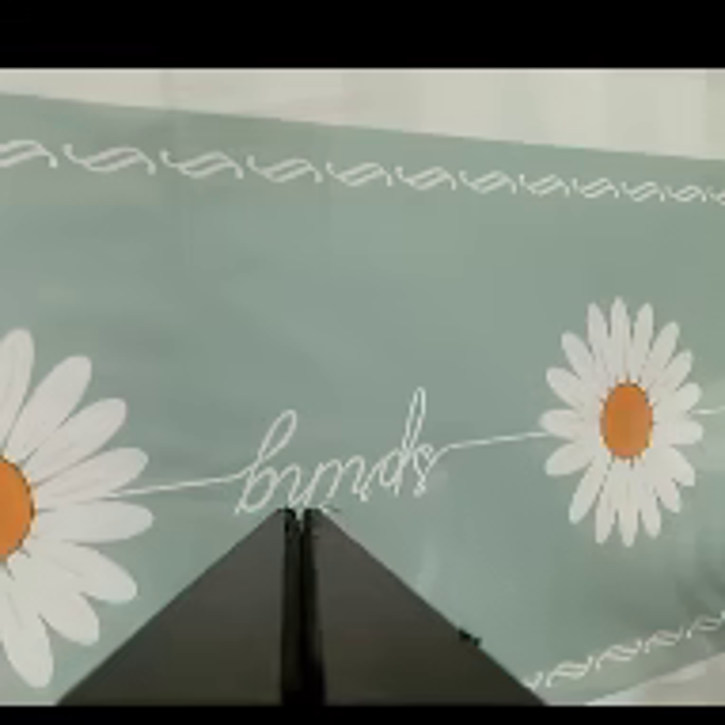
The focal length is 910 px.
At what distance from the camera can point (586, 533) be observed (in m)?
0.45

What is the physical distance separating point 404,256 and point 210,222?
0.09 m

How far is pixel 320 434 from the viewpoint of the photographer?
1.174ft

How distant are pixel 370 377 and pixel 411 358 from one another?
23 millimetres

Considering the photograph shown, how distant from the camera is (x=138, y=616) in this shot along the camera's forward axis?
1.023 ft

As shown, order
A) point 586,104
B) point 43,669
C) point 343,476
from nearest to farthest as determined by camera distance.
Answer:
point 43,669, point 343,476, point 586,104

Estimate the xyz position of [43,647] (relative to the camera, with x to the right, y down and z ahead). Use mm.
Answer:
(-105, 94, 292)

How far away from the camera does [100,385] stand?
0.31 metres

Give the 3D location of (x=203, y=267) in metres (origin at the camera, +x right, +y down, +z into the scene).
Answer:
(-0.058, -0.035, 0.331)

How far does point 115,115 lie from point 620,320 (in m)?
0.27

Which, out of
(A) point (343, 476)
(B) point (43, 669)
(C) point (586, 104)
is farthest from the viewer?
(C) point (586, 104)

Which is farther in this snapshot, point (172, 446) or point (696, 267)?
point (696, 267)

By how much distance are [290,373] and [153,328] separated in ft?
0.19

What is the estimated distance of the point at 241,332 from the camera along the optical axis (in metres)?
0.34

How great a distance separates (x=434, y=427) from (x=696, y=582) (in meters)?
0.20

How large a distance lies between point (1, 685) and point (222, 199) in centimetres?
18.4

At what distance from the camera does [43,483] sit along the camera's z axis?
0.29 meters

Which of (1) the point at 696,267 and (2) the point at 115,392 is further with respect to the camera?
(1) the point at 696,267

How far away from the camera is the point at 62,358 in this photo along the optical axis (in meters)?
0.30

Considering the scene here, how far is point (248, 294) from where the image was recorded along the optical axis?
0.34 metres

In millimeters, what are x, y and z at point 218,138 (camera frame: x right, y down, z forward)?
(-53, -82, 337)

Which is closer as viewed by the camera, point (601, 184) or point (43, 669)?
point (43, 669)

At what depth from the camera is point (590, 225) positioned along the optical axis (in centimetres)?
45.2
